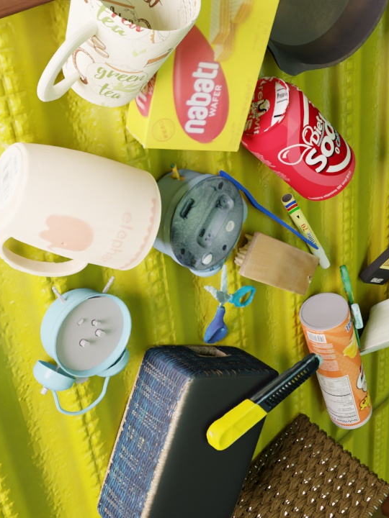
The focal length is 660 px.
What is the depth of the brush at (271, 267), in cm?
72.9
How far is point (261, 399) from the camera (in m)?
0.681
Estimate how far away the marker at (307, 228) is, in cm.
77.5
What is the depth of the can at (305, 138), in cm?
66.3
